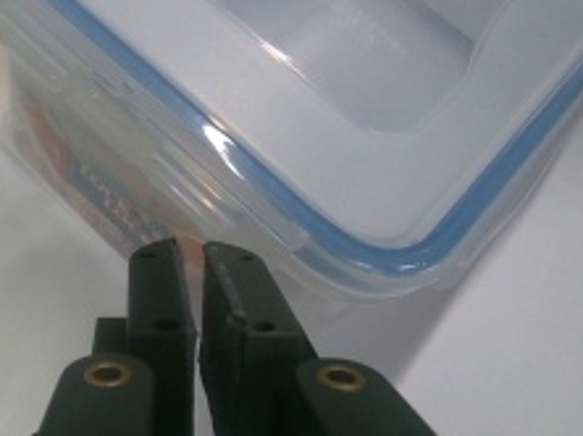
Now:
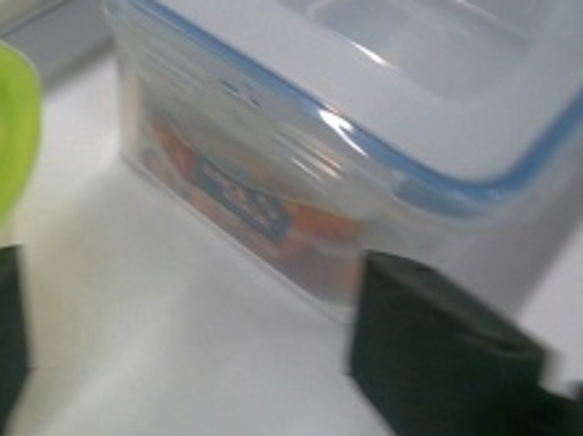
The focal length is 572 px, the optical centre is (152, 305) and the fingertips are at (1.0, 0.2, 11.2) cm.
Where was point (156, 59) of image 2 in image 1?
[17, 33]
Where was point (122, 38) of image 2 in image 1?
out of view
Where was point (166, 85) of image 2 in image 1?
[32, 73]
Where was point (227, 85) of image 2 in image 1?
[101, 79]
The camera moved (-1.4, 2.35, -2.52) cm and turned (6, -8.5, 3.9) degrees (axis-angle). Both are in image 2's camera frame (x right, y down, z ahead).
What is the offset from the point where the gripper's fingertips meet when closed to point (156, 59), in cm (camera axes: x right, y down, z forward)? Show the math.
Same point in image 1: (17, 33)
Lens distortion: small
Without the rotation = (17, 33) rotated by (-6, 8.5, -3.9) degrees = (93, 115)
Shift in x = 93 - 156 = -63 px
Pixels from centre = 93 - 152 = -59 px
Depth = (focal length × move right - pixels from centre × move ahead) / shift = (572 × (-1.4) - (-59) × (-2.52)) / (-63) = (-800.8 - 148.68) / (-63) = -949.48 / (-63) = 15.1 cm
Right of the camera = (x - centre x) × depth / focal length = (156 - 152) × 15.1 / 572 = 0.1 cm
Down from the camera = (y - centre y) × depth / focal length = (59 - 305) × 15.1 / 572 = -6.5 cm
From the fingertips = (right, down, depth) - fingertips = (0.1, -6.5, 15.1) - (1.0, 0.2, 11.2) = (-0.9, -6.7, 3.9) cm
Between the fingers? no
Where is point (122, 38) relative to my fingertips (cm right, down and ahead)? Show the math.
Same point in image 1: out of view, so can't triangulate
Estimated depth ≈ 16.2 cm
Right of the camera = (x - centre x) × depth / focal length = (122 - 152) × 16.2 / 572 = -0.8 cm
Down from the camera = (y - centre y) × depth / focal length = (38 - 305) × 16.2 / 572 = -7.6 cm
From the fingertips = (right, down, depth) - fingertips = (-0.8, -7.6, 16.2) - (1.0, 0.2, 11.2) = (-1.8, -7.8, 5.0) cm
Between the fingers? no
